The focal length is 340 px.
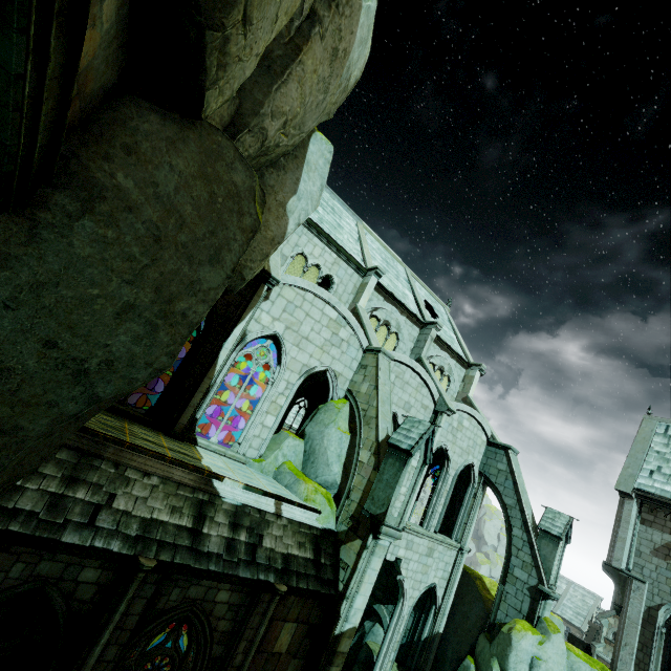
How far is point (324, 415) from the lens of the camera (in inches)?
543

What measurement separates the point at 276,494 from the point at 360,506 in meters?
2.85

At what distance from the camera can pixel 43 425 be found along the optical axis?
4.62 metres

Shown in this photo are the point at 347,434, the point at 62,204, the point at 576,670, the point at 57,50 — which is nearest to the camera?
the point at 57,50

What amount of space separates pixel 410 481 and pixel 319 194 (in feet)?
30.3

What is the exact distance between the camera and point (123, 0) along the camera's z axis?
281 centimetres

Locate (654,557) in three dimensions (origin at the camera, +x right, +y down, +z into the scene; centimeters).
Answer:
(1649, 1145, 1733)

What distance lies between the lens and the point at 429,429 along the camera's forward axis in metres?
10.8

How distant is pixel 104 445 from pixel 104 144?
6784 millimetres

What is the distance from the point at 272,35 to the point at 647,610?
26859 mm

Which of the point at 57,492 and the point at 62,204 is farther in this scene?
the point at 57,492

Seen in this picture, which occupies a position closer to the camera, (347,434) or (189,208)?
(189,208)

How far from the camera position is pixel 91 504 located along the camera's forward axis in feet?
23.1

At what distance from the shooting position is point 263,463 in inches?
489

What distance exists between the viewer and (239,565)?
845cm

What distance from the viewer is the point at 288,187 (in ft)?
28.5

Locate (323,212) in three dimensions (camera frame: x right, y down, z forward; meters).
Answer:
(-0.74, -7.52, 20.47)

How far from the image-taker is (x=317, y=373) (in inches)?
1140

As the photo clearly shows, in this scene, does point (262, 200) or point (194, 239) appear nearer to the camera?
point (194, 239)

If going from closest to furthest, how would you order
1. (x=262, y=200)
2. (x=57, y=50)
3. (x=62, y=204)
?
(x=57, y=50) → (x=62, y=204) → (x=262, y=200)

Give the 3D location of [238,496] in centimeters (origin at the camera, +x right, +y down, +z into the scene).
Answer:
(-273, 453, 944)

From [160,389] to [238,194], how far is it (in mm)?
23567

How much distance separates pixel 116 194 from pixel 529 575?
21683 mm
